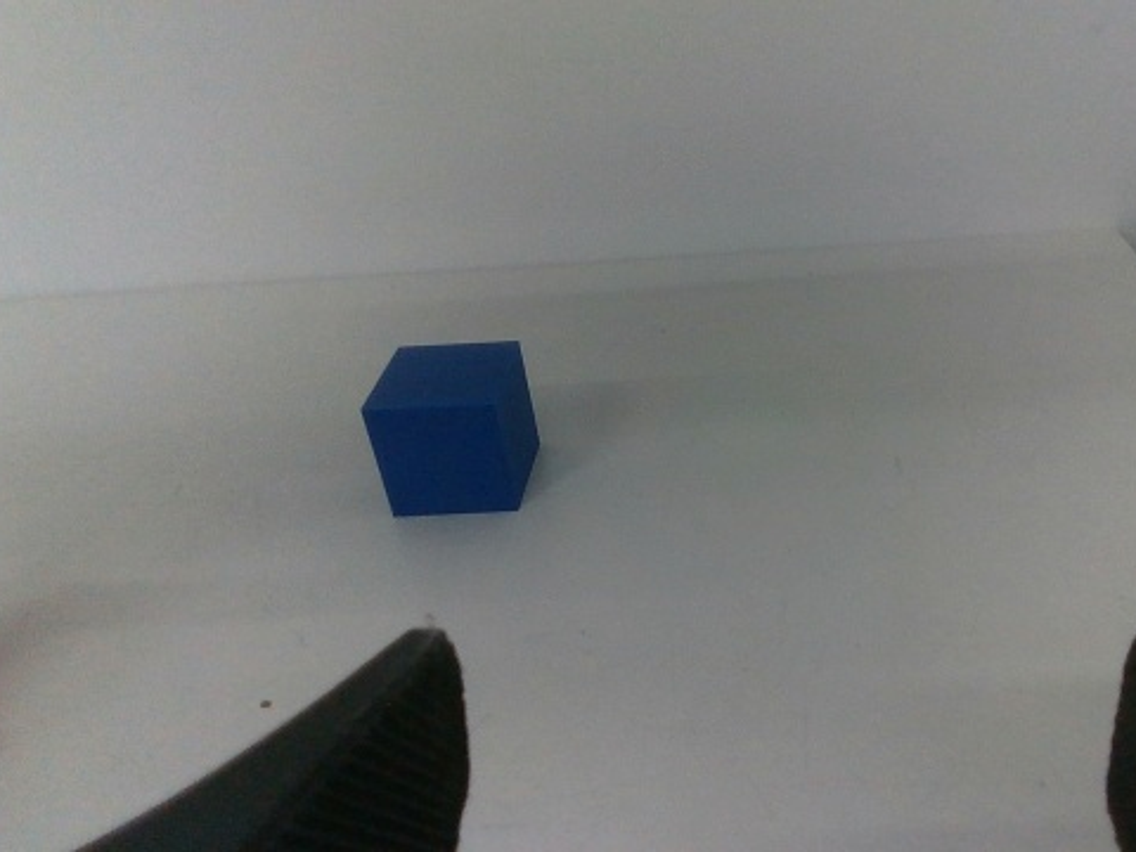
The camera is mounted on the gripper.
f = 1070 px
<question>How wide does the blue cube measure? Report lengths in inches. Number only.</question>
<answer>2.6</answer>
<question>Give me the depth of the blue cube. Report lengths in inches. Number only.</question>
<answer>15.8</answer>
